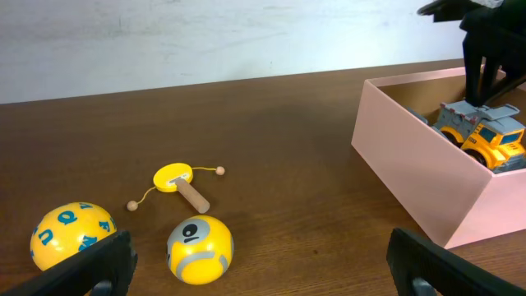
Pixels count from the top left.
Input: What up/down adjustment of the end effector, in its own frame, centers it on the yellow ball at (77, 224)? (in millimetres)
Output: It's 84 millimetres down.
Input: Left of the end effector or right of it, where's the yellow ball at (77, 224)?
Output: Left!
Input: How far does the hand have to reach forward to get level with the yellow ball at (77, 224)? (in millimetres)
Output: The yellow ball at (77, 224): 101 millimetres.
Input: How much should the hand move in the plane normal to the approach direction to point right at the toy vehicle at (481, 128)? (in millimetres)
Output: Move 266 millimetres right and 48 millimetres down.
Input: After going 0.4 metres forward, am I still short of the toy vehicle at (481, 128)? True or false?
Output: false
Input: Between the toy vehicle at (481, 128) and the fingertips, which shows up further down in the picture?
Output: The fingertips are further down in the picture.
